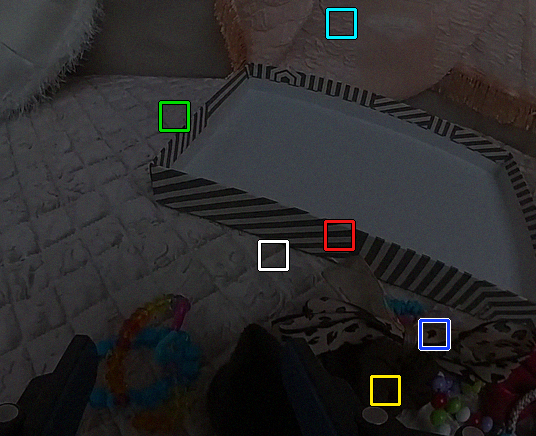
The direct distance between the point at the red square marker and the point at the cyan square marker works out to 32 centimetres.
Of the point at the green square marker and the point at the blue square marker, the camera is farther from the point at the green square marker.
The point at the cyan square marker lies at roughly 40 centimetres from the camera.
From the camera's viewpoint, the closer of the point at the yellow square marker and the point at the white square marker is the point at the yellow square marker.
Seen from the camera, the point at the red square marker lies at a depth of 23 centimetres.
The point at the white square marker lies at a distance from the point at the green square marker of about 21 centimetres.
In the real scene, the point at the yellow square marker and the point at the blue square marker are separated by 4 centimetres, point to point.
